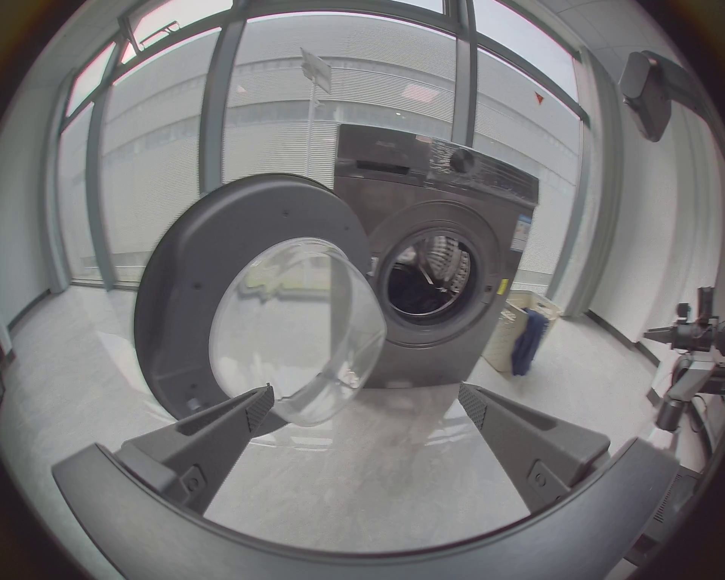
- 3D distance between the spot at pixel (378, 398) and the spot at pixel (392, 432): 14.8 cm
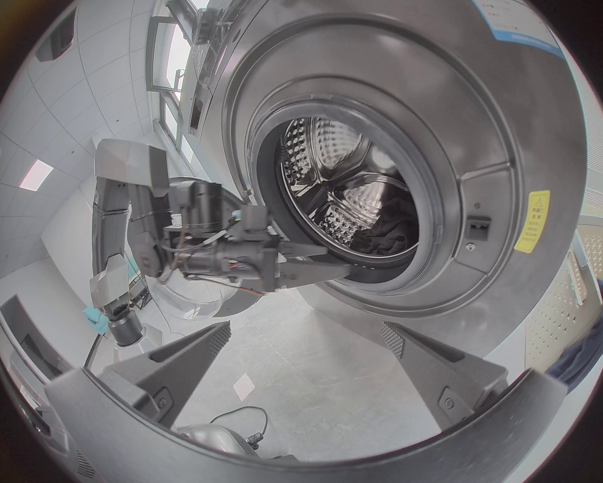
- 3D distance between the spot at pixel (271, 370) and the spot at pixel (346, 310): 39.6 cm
